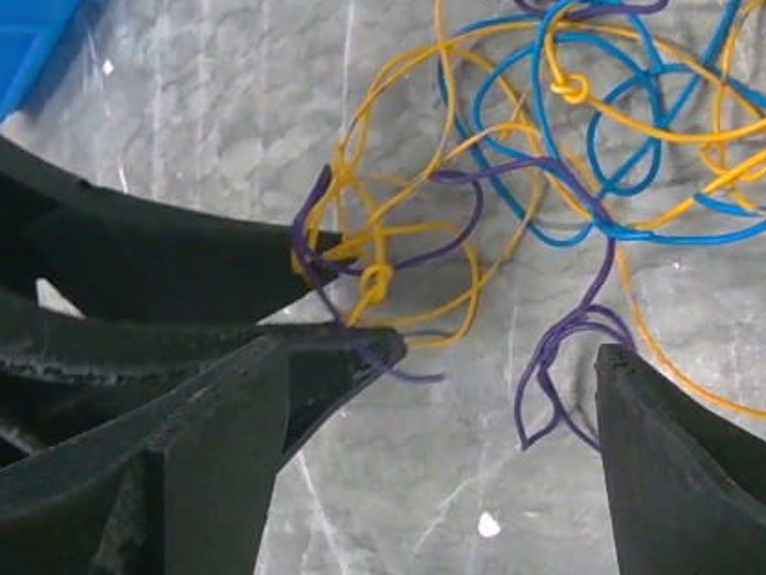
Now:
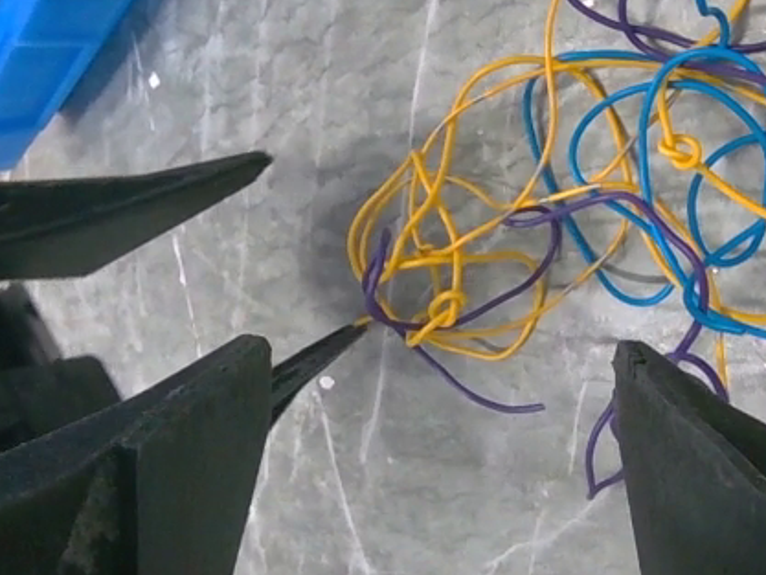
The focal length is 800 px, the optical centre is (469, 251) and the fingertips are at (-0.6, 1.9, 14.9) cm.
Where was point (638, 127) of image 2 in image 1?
[536, 72]
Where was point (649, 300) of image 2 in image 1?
[572, 240]
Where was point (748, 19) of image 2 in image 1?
out of view
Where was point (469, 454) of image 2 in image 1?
[416, 395]
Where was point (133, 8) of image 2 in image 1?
out of view
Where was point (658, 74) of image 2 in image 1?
[544, 22]
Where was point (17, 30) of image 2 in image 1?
out of view
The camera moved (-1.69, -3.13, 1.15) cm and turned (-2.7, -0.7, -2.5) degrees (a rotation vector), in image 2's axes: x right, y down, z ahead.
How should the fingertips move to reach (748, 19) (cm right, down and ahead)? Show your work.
In image 1: out of view, so can't triangulate
Depth ≈ 17.6 cm
Right of the camera = (x - centre x) · depth / focal length = (748 - 469) · 17.6 / 800 = 6.1 cm
Down from the camera = (y - centre y) · depth / focal length = (19 - 251) · 17.6 / 800 = -5.1 cm
From the fingertips = (right, down, depth) - fingertips = (6.1, -5.1, 17.6) - (-0.6, 1.9, 14.9) = (6.7, -7.0, 2.7) cm
Between the fingers? no
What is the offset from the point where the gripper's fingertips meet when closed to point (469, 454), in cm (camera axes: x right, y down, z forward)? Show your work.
In image 1: (416, 395)
Lens distortion: small
Corrected for the turn = (416, 395) rotated by (2.7, 0.7, 2.5) degrees = (421, 354)
Disparity in y = 354 - 454 = -100 px
Pixels from centre = 354 - 251 = 103 px
Depth = (focal length · move down - pixels from centre · move ahead) / disparity = (800 · (-3.13) - 103 · 1.15) / (-100) = (-2504 - 118.45) / (-100) = -2622.45 / (-100) = 26.2 cm
Right of the camera = (x - centre x) · depth / focal length = (469 - 469) · 26.2 / 800 = 0.0 cm
Down from the camera = (y - centre y) · depth / focal length = (454 - 251) · 26.2 / 800 = 6.6 cm
From the fingertips = (right, down, depth) - fingertips = (0.0, 6.6, 26.2) - (-0.6, 1.9, 14.9) = (0.6, 4.7, 11.3) cm
Between the fingers? no
